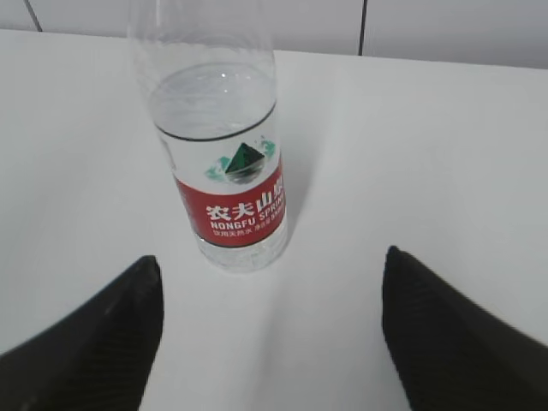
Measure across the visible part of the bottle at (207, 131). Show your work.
Physical size: about 5.4 cm
Endpoints: (161, 141), (275, 119)
Size in the image = sqrt((275 - 161)^2 + (141 - 119)^2) = 116 px
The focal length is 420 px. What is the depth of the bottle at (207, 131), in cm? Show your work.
Depth = focal length * physical size / size in the image = 420 * 5.4 / 116 = 19.6 cm
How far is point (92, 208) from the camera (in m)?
0.33
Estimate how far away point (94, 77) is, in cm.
46.3
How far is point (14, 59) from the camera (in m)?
0.50
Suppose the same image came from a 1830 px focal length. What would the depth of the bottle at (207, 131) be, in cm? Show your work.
Depth = focal length * physical size / size in the image = 1830 * 5.4 / 116 = 85.2 cm
